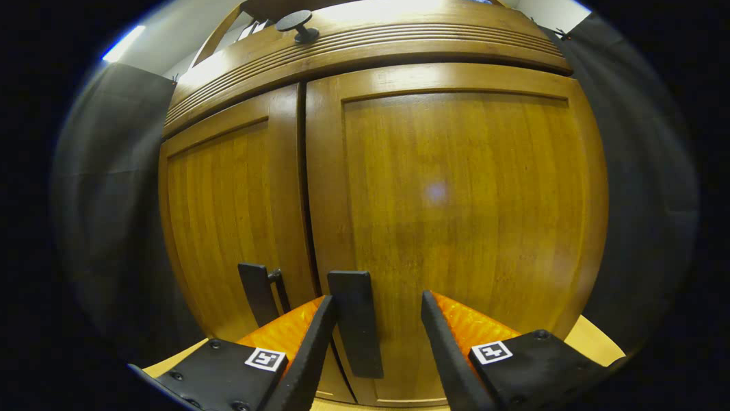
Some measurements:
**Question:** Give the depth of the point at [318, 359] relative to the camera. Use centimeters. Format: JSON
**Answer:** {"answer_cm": 8.6}

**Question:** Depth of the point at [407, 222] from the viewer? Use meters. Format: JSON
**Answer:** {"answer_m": 0.160}

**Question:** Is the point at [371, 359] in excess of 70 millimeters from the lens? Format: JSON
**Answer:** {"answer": true}

